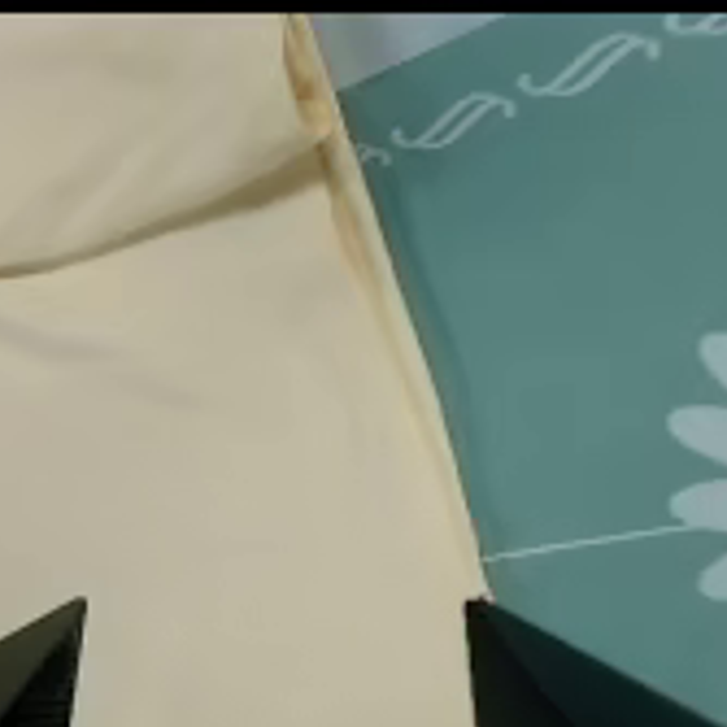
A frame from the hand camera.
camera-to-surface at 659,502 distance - 27 cm
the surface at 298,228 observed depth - 29 cm
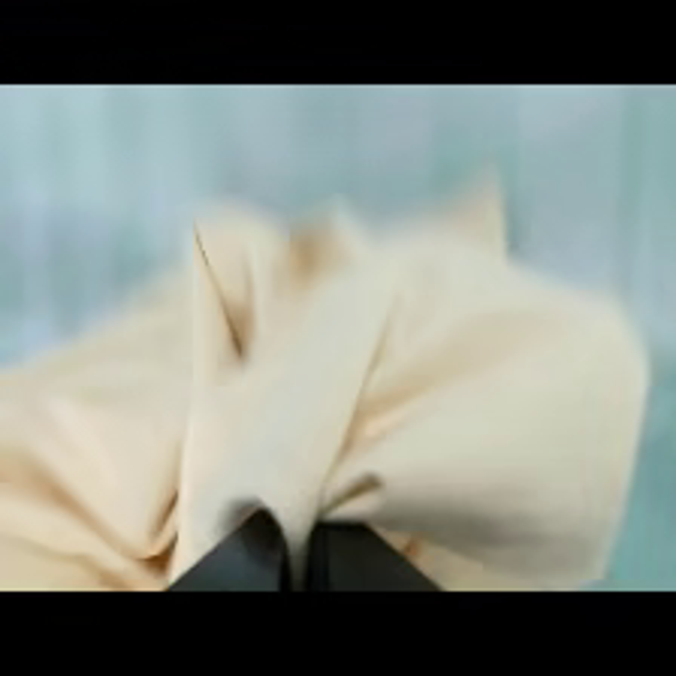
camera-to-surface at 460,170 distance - 28 cm
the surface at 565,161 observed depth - 26 cm
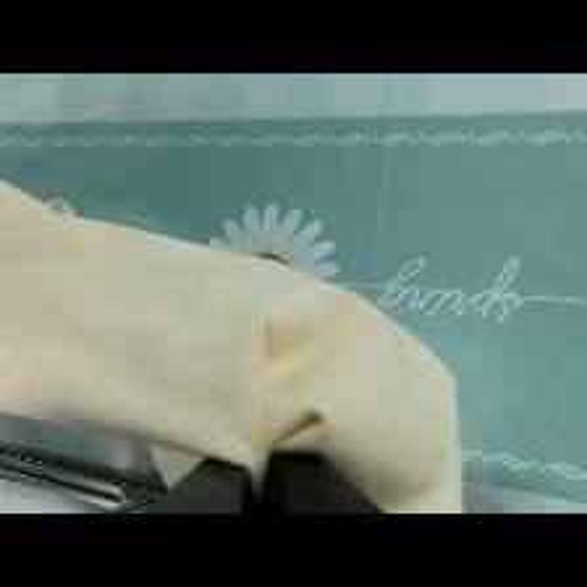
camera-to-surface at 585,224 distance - 41 cm
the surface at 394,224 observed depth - 45 cm
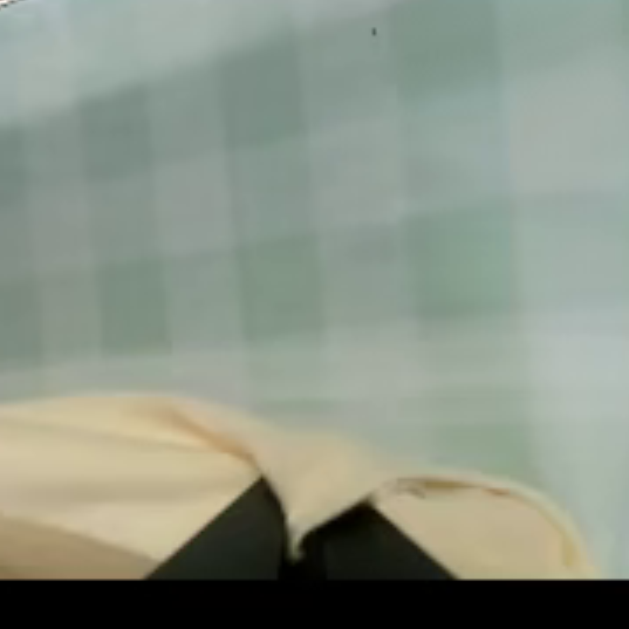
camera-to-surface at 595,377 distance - 28 cm
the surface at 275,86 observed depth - 35 cm
